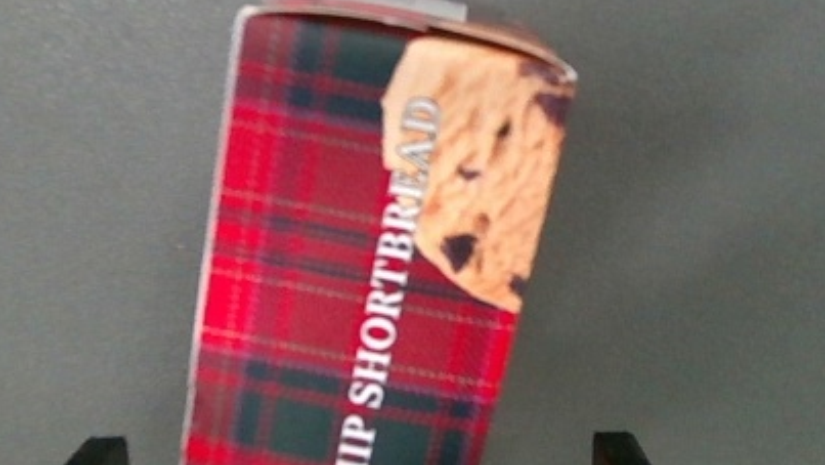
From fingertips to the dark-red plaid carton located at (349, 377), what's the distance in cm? Around 5.6 centimetres.
